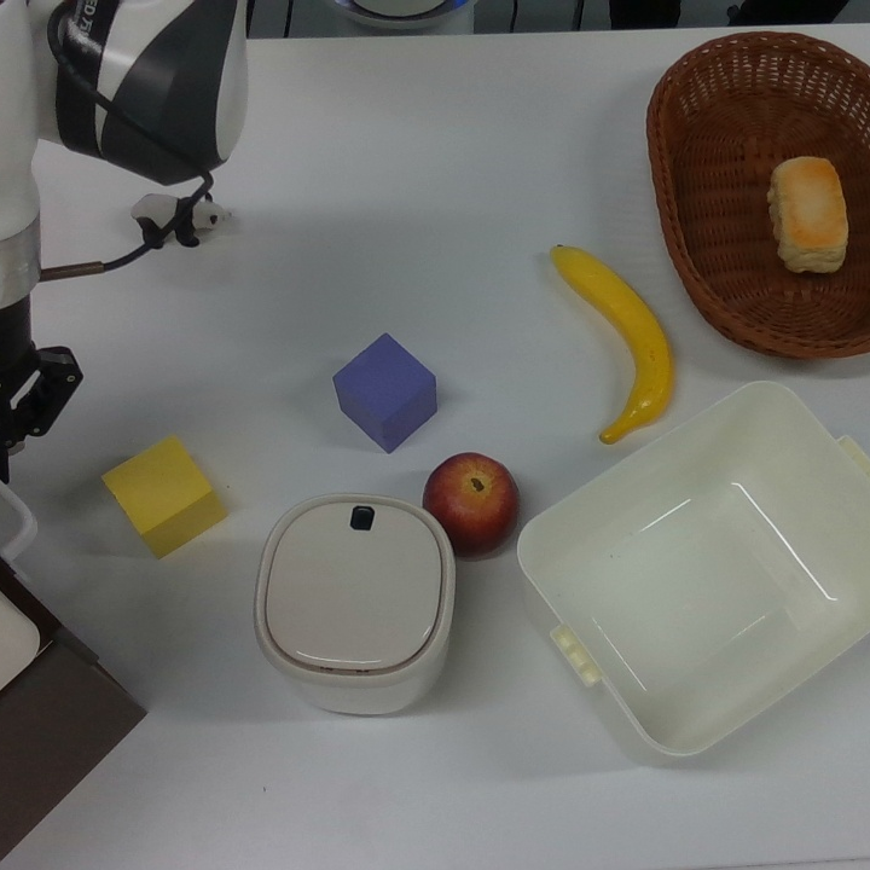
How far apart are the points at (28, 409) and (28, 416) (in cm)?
0.6
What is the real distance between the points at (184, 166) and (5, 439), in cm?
23.8
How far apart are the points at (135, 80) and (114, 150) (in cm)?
4.6
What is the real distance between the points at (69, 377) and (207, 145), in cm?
19.7
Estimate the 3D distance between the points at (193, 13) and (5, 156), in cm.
13.1
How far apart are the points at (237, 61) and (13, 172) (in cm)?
13.8
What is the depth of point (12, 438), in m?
0.716
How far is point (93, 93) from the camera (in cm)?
57.7
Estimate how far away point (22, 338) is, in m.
0.643
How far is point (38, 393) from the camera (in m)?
0.716
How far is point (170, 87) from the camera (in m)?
0.576
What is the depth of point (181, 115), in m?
0.583
